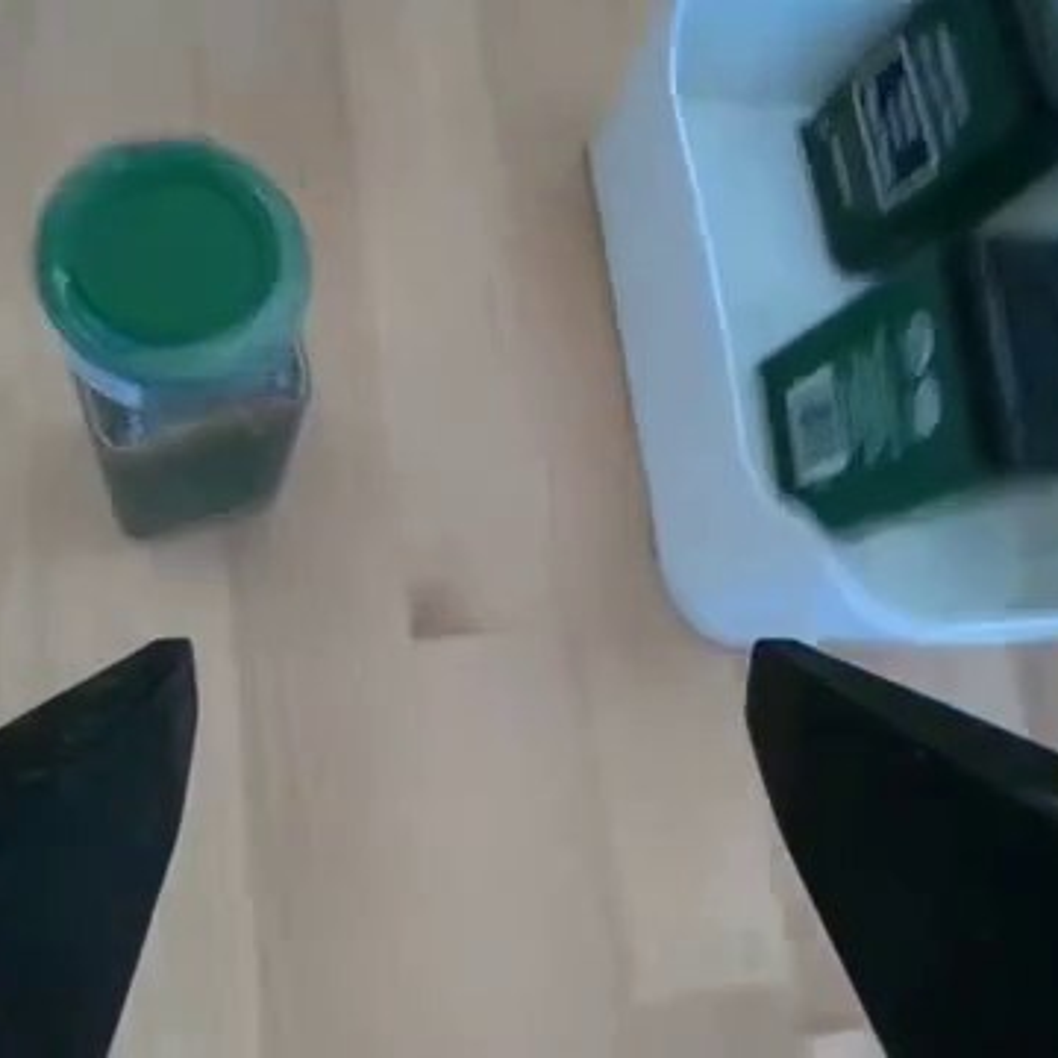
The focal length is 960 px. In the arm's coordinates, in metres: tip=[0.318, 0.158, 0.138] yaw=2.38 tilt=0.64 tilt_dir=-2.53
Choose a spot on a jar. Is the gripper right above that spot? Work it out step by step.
Jar: pixel (177, 339)
Going straight down, the gripper lands at: (353, 749)
Error right in the image ≈ -0.040 m
Error up in the image ≈ 0.059 m
Image right, in the arm's axes = (cos(yaw), sin(yaw)) = (cos(2.38), sin(2.38)) = (-0.724, 0.690)
Image up, in the arm's axes = (-sin(yaw), cos(yaw)) = (-0.690, -0.724)
Move = error right × image right + error up × image up = -0.040 × (-0.724, 0.690) + 0.059 × (-0.690, -0.724) = (-0.012, -0.070) m
Target = tip + move = (0.318, 0.158) + (-0.012, -0.070) = (0.306, 0.088) m
Length of the move = √((-0.012)² + (-0.070)²) = 0.071 m
Lined up (within 0.02 m)? 0.071 ≥ 0.02, so no
